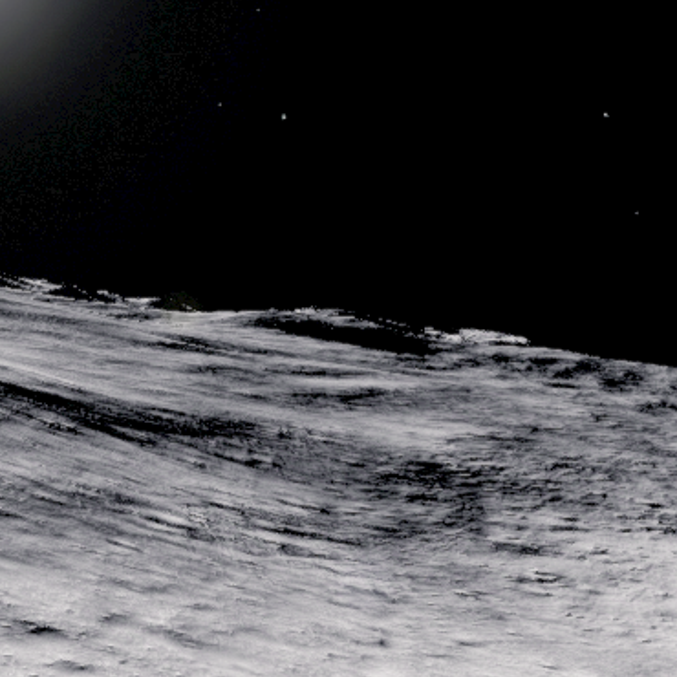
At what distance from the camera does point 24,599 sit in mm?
7881

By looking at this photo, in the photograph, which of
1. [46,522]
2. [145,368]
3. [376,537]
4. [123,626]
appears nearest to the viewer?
[123,626]

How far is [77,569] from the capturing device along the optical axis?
33.0 feet

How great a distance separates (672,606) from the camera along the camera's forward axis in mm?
21041

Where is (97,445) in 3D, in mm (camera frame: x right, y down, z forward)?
(-10410, 4659, 23741)

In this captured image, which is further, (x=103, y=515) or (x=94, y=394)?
(x=94, y=394)

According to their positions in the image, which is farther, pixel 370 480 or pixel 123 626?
pixel 370 480

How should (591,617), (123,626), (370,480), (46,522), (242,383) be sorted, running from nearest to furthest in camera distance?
(123,626) → (46,522) → (591,617) → (370,480) → (242,383)

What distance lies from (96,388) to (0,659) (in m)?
34.5

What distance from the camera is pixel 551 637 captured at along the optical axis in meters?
15.5

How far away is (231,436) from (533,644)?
23.7 metres

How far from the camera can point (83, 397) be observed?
3284 centimetres

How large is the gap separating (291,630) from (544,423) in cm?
6180

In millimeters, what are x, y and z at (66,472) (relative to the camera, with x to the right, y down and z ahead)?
(-9110, 4518, 18146)

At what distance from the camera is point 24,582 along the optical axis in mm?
8520

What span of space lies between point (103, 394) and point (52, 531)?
26.1 metres

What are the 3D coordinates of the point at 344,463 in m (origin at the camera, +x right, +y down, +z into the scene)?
(0.29, 7.87, 35.52)

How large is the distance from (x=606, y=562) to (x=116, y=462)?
69.9ft

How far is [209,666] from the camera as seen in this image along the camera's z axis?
25.3 feet

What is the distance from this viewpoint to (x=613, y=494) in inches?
1575

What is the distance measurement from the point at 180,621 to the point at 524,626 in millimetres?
10740

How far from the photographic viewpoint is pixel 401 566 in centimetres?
1986

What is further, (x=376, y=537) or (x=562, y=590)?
(x=376, y=537)
